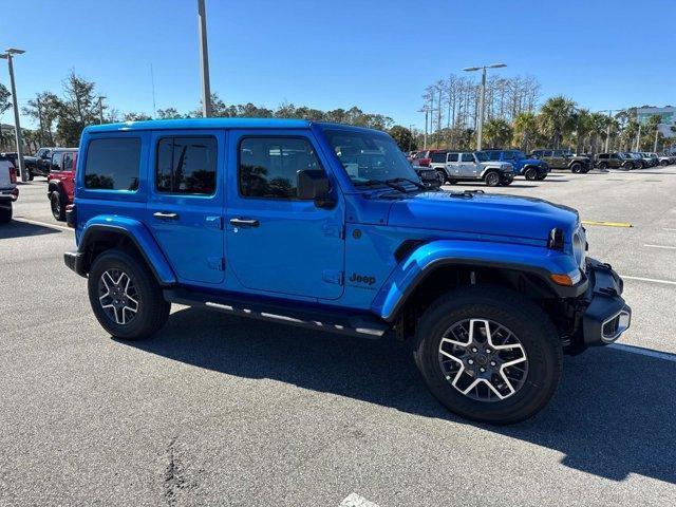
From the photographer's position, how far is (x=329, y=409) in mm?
3459

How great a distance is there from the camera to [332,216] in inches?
140

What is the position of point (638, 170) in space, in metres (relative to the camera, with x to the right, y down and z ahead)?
(28.95, -7.99, 48.84)

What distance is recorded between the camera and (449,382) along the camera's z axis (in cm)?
332

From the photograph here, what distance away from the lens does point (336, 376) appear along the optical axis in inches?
156

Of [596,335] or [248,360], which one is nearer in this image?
[596,335]

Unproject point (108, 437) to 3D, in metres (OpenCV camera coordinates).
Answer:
(-1.40, 1.12, 3.09)

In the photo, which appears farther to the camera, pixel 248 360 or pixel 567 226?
pixel 248 360

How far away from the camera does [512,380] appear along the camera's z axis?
10.5ft

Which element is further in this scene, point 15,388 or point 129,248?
point 129,248

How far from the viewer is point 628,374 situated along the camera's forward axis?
399 centimetres

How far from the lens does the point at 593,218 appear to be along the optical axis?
13.2 m

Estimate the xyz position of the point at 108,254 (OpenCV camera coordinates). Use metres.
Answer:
(-2.11, 0.00, 4.66)

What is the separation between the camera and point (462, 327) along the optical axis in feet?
10.8

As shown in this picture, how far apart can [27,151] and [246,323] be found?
2972 inches

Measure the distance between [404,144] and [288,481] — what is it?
7253cm

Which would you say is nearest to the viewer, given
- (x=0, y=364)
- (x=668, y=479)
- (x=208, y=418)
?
(x=668, y=479)

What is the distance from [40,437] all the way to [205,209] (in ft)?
6.36

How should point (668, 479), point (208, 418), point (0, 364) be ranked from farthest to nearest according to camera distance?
point (0, 364), point (208, 418), point (668, 479)

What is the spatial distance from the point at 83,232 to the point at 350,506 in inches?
141

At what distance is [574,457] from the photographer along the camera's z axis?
291 cm

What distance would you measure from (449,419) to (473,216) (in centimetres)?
134

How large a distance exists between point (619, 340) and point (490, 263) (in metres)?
2.49
